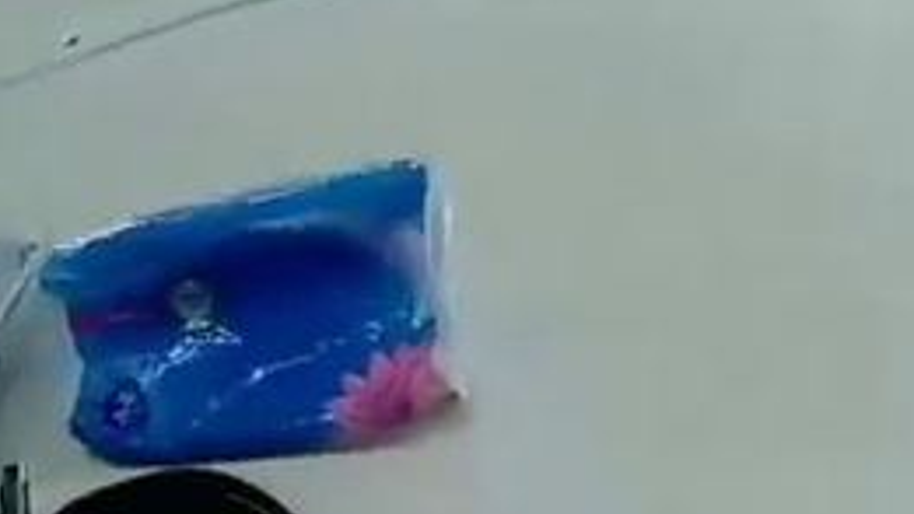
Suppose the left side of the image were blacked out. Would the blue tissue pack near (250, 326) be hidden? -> yes
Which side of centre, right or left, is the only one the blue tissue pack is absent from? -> right
